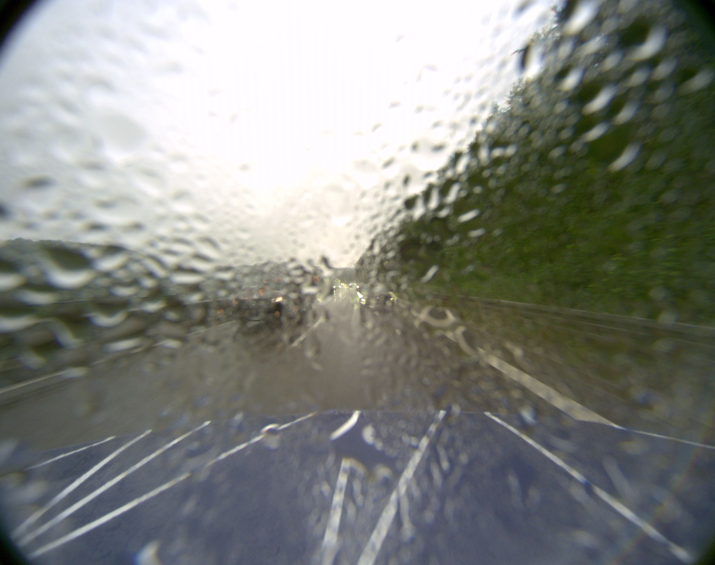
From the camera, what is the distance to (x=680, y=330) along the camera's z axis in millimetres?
4435

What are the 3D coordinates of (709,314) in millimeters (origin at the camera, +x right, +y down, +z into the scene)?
(6033, 495, 4320)

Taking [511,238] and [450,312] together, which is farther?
[511,238]

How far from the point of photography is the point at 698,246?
5026 millimetres

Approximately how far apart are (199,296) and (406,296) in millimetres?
13001

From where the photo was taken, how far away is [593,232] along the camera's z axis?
817cm

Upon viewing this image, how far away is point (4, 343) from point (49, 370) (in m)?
0.92

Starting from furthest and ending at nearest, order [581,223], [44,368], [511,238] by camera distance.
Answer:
[511,238]
[581,223]
[44,368]

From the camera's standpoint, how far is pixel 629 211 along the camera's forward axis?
7.37 meters

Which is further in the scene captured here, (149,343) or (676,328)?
(149,343)

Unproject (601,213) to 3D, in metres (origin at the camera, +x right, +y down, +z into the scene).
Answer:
(9.27, -2.73, 9.59)

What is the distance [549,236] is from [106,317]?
54.0 ft

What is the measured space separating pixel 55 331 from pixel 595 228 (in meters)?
14.8

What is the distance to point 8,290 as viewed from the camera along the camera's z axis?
90.0ft

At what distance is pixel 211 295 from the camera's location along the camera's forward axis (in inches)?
480

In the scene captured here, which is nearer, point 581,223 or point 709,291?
point 709,291

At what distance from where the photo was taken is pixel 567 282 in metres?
7.57

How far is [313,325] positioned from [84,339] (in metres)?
6.25

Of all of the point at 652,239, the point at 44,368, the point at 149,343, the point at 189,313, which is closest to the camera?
the point at 44,368

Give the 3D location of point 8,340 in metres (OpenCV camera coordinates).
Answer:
(-7.07, 1.12, 5.07)

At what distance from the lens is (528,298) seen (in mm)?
8643

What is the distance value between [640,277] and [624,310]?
121cm

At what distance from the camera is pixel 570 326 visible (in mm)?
4630
